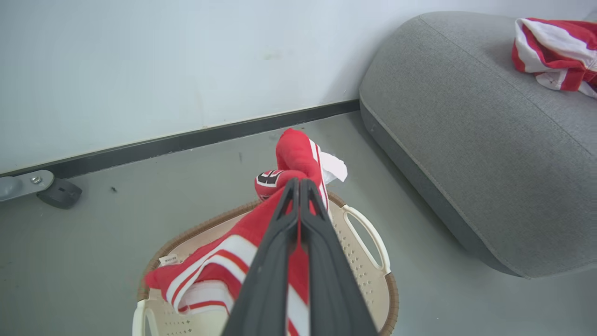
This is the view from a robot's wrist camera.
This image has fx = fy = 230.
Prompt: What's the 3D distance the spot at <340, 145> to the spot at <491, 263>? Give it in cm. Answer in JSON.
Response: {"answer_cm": 43.2}

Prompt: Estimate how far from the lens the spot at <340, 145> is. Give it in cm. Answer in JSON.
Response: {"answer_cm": 64.2}

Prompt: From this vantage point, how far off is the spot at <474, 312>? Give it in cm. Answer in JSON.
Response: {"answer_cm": 46.7}

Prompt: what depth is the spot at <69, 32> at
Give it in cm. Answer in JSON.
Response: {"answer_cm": 27.1}

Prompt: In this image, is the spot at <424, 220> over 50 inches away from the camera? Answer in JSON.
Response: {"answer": false}

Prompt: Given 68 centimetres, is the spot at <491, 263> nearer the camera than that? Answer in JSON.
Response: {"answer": true}

